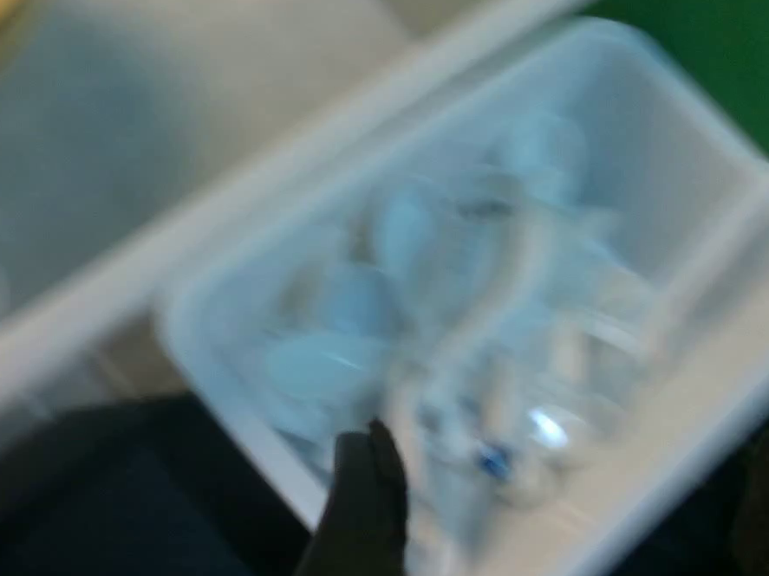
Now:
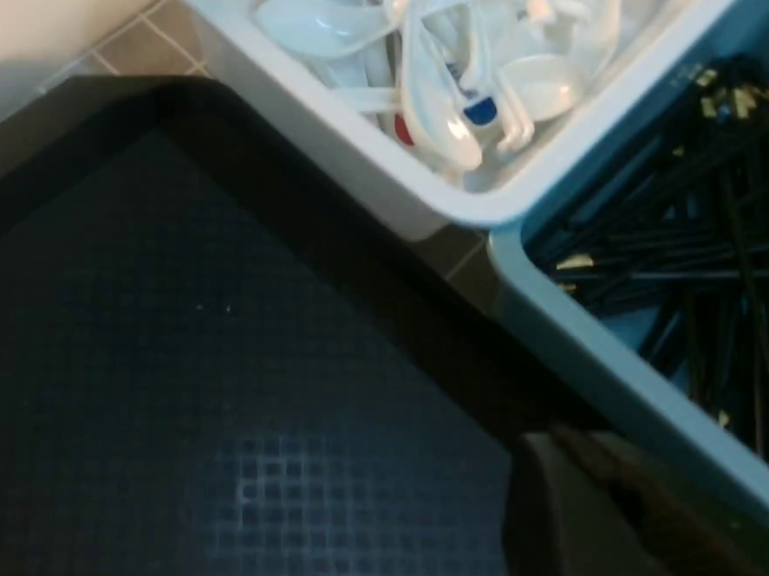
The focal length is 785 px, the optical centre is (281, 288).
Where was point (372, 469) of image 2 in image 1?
out of view
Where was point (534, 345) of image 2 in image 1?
out of view
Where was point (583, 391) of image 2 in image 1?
out of view
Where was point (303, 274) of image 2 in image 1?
out of view
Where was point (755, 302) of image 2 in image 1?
out of view
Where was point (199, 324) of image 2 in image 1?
out of view
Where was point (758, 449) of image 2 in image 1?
out of view
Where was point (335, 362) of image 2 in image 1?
out of view
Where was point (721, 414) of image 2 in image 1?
out of view
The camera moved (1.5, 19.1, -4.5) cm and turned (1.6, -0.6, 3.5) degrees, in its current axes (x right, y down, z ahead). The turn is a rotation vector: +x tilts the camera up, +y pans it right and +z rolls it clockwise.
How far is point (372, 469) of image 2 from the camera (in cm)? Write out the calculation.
Match in image 1: out of view, so can't triangulate
Depth by eye: about 40.6 cm
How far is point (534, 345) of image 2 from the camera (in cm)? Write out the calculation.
Match in image 1: out of view, so can't triangulate
Depth by eye: about 41.3 cm
